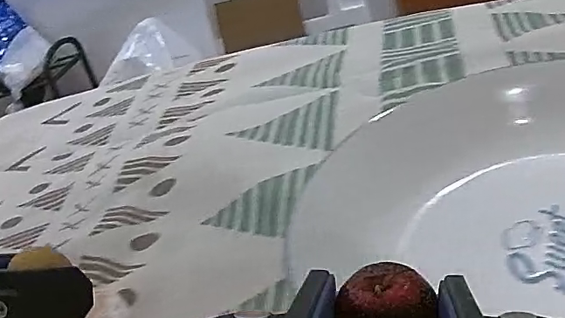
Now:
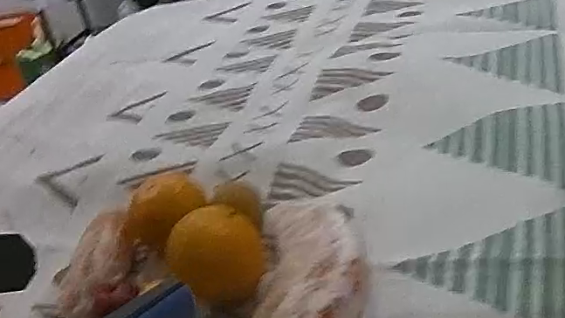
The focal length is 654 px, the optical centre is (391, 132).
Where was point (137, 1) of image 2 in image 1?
[22, 102]
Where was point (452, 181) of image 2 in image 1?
[220, 252]
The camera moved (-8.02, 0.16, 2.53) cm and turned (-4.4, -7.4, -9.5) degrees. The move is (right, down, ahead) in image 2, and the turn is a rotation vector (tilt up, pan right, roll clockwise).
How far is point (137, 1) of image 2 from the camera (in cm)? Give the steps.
Same point in image 1: (22, 102)
Lens distortion: too large to triangulate
Depth by eye ≈ 193.5 cm
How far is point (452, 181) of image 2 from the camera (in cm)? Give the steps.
Same point in image 1: (220, 252)
Lens distortion: too large to triangulate
Depth by eye ≈ 30.6 cm
